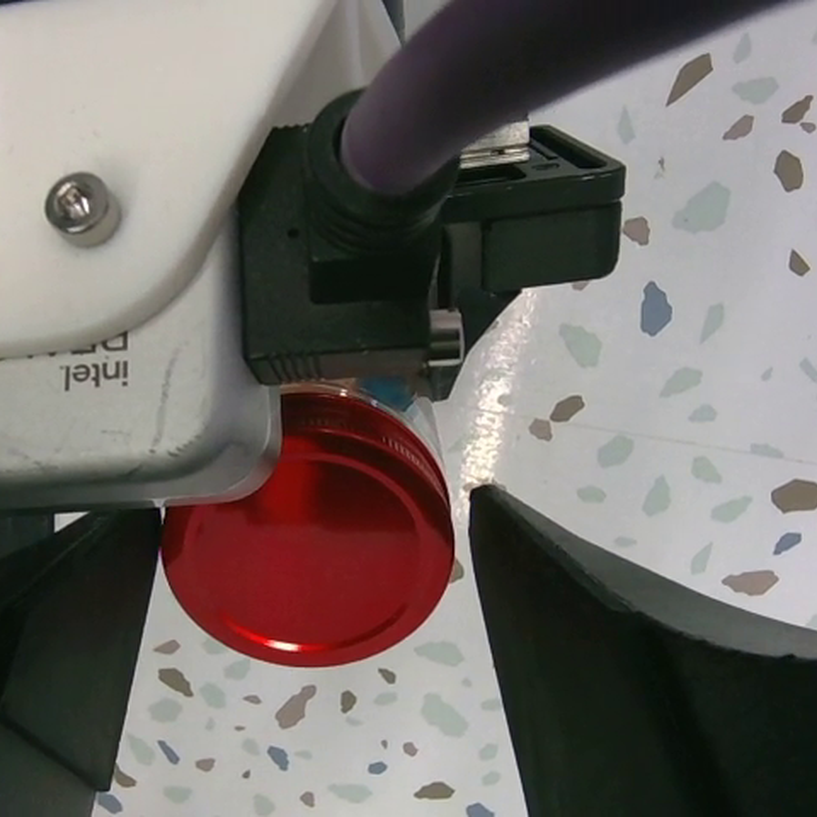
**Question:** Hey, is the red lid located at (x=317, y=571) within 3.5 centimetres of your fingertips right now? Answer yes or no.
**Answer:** Yes

